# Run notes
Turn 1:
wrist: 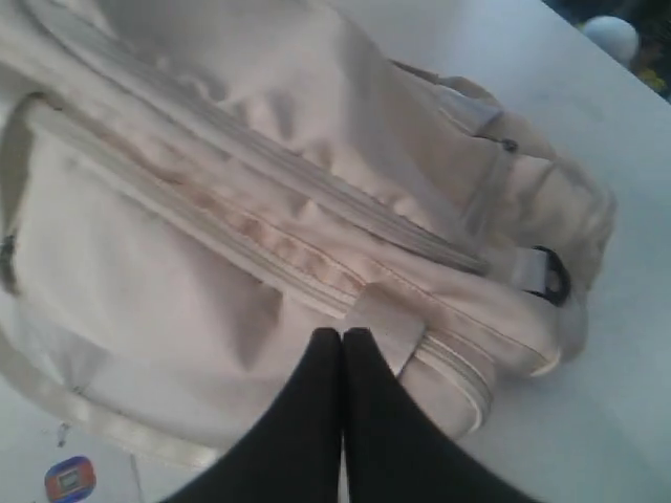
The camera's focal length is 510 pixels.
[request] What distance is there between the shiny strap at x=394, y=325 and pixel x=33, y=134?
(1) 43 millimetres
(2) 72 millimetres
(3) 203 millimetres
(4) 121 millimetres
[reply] 3
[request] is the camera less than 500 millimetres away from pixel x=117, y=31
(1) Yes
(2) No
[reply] 1
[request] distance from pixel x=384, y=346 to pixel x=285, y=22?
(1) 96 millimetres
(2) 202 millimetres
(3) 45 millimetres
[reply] 2
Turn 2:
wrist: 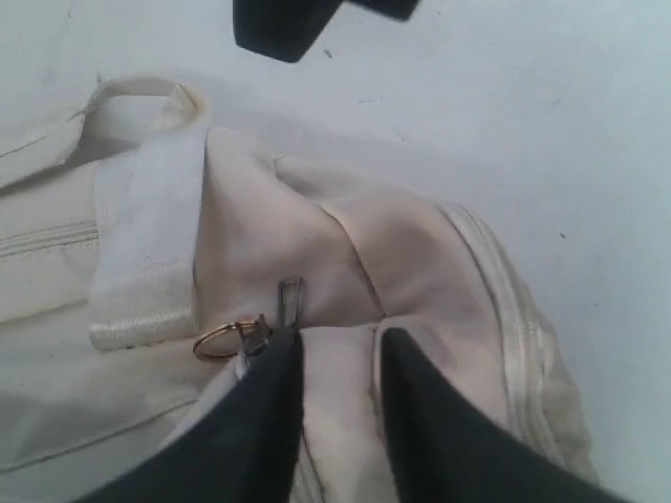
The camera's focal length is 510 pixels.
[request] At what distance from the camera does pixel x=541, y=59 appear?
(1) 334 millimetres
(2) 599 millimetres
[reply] 1
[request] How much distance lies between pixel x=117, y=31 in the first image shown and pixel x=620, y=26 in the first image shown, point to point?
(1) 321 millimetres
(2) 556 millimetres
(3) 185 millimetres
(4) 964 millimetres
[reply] 4
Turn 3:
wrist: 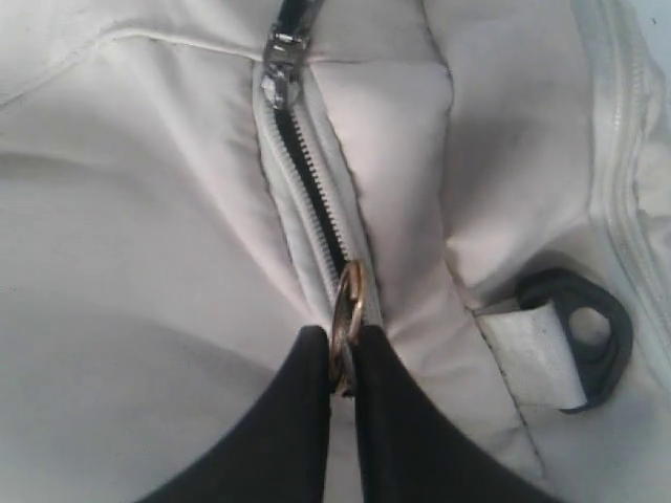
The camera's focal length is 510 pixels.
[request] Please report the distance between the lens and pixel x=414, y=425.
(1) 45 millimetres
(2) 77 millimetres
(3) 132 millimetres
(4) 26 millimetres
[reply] 2
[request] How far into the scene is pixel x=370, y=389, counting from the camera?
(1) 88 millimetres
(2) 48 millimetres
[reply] 1
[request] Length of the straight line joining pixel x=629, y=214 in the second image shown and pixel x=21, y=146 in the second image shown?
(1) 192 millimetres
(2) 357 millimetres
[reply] 2
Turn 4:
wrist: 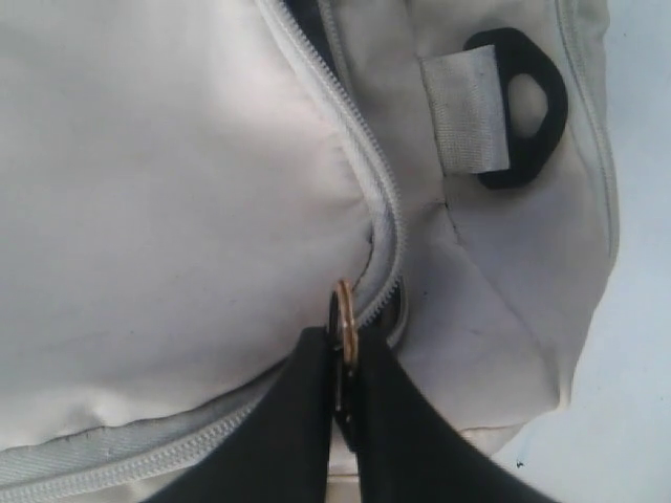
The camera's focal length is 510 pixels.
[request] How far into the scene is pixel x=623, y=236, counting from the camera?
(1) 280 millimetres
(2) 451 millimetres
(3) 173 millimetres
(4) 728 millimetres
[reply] 1
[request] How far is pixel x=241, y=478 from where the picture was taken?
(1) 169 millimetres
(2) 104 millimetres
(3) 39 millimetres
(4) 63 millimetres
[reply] 4
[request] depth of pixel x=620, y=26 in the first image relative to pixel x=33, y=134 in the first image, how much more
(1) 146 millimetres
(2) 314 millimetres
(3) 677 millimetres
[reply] 3
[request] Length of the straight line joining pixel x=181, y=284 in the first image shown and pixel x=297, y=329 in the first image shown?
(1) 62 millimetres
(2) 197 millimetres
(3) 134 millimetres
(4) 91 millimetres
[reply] 1
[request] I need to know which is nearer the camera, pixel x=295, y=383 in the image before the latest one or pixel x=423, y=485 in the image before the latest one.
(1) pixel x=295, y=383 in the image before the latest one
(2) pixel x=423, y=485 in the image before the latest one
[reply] 2
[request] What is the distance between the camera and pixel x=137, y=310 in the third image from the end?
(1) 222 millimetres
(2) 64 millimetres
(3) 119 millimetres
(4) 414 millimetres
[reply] 1
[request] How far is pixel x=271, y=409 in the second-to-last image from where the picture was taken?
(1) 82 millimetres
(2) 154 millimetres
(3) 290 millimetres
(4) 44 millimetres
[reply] 1
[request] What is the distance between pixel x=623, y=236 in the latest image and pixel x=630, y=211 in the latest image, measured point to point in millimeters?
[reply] 14 millimetres
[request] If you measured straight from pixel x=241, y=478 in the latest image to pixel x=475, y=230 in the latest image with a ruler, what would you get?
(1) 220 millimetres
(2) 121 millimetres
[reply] 2
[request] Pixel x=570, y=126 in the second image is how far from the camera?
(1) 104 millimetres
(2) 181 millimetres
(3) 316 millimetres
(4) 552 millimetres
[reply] 3
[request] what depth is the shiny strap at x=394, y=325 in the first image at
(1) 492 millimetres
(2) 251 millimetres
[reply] 2
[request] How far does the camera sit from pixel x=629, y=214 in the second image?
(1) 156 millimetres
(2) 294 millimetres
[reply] 2
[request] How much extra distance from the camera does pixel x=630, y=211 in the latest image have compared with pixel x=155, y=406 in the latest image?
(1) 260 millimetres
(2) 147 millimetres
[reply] 2
